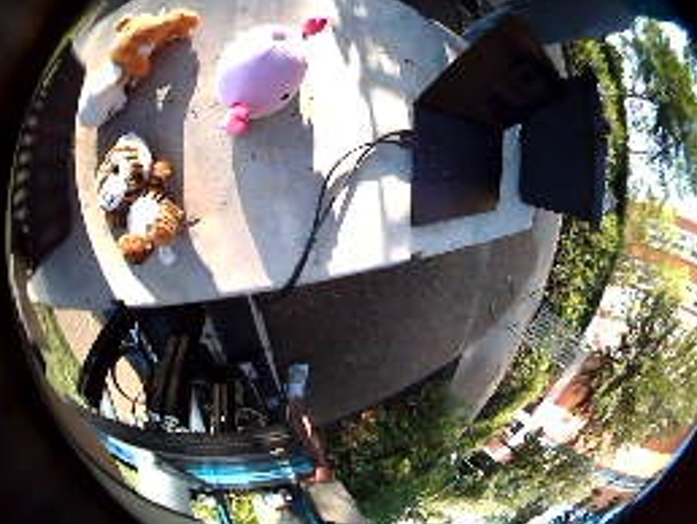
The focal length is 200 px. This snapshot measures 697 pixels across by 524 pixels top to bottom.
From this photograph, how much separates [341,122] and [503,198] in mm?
569

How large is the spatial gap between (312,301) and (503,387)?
213.39 inches

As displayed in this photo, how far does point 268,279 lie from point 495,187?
599mm

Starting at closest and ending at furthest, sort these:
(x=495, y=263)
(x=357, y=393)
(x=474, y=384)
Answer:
1. (x=357, y=393)
2. (x=495, y=263)
3. (x=474, y=384)

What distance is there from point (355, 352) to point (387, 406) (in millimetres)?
935

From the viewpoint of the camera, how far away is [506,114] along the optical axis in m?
0.305

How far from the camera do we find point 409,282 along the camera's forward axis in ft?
3.800

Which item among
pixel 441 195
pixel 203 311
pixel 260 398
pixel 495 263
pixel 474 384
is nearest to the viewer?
pixel 441 195

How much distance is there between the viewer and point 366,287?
1053 millimetres

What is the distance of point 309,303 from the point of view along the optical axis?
962mm

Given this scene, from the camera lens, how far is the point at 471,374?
88.12 inches

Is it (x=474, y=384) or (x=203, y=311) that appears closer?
(x=203, y=311)

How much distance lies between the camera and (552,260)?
2360 mm

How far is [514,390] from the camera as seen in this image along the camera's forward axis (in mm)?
3348

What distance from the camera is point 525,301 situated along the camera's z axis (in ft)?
7.567

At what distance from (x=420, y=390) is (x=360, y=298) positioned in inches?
55.63

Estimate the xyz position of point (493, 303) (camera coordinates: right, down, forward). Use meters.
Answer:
(1.435, 0.478, 1.754)

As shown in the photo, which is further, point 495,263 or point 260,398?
point 495,263

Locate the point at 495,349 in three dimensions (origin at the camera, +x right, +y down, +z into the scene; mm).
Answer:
(2008, 1334, 2344)

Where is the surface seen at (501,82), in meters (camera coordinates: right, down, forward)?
(0.262, -0.306, 0.201)

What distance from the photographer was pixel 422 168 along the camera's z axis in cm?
33.9

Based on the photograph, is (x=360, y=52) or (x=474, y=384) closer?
(x=360, y=52)

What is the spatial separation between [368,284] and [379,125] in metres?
0.842
